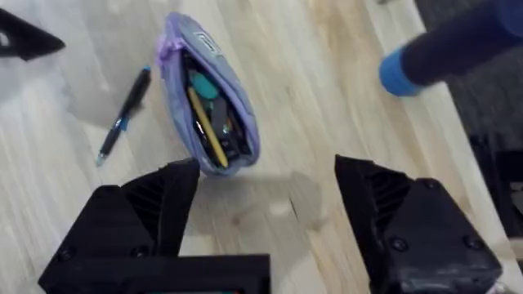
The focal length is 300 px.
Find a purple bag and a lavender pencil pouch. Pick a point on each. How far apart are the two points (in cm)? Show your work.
Purple bag: pixel (184, 40), depth ~ 33.9 cm
Lavender pencil pouch: pixel (191, 60), depth ~ 36.5 cm
Difference in the image plane ~ 1.6 cm
Depth difference = 36.5 - 33.9 = 2.6 cm
Distance = sqrt(difference in the image plane**2 + depth difference**2) = sqrt(1.6**2 + 2.6**2) = 3.1 cm
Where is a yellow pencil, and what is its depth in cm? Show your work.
Pixel: (215, 139)
Edges: (188, 87), (226, 167)
Span in the image = sqrt((226 - 188)**2 + (167 - 87)**2) = 89 px
Actual span ~ 11.3 cm
Depth = focal length * actual span / span in the image = 300 * 11.3 / 89 = 38.1 cm
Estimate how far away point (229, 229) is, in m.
0.419
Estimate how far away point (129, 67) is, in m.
0.416
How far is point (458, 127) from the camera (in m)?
0.492
